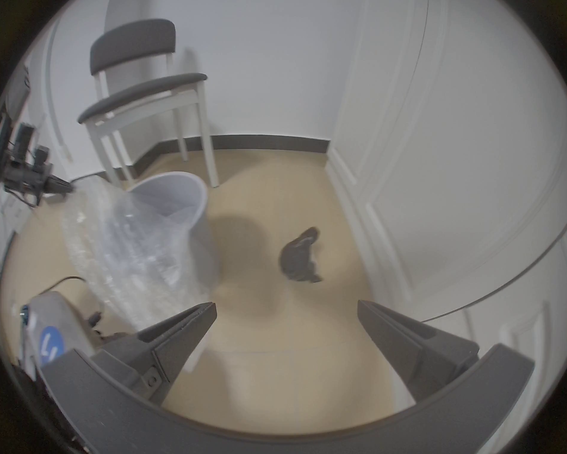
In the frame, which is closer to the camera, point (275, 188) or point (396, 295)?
point (396, 295)

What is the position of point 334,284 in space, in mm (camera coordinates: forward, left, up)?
(418, -146, -165)

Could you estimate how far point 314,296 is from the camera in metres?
0.392

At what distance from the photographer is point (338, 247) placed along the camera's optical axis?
0.500m

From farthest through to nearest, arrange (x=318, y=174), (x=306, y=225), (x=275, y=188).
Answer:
(x=318, y=174)
(x=275, y=188)
(x=306, y=225)

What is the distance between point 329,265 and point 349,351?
9.81 inches

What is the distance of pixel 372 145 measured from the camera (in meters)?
0.391

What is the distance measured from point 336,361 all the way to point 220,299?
1.081ft

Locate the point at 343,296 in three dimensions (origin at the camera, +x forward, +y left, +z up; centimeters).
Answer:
(39.7, -16.8, -19.4)

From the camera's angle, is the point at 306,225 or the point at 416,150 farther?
the point at 306,225

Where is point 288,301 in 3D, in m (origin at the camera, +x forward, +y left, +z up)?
(0.377, -0.012, -0.193)

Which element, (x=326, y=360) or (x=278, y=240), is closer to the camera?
(x=326, y=360)

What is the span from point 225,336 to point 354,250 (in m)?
0.461

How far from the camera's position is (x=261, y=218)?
1.790 ft

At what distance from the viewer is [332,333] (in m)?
0.332

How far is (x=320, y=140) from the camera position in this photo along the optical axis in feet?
2.892

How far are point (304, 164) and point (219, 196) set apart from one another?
1.661 feet

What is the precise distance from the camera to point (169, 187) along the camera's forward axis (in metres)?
0.300

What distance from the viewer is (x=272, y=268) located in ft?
1.413

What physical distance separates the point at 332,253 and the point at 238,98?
2.927 ft

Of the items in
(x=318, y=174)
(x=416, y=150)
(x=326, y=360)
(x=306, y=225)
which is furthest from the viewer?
(x=318, y=174)

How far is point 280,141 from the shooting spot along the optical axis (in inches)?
34.64

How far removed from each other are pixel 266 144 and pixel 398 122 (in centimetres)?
76.7
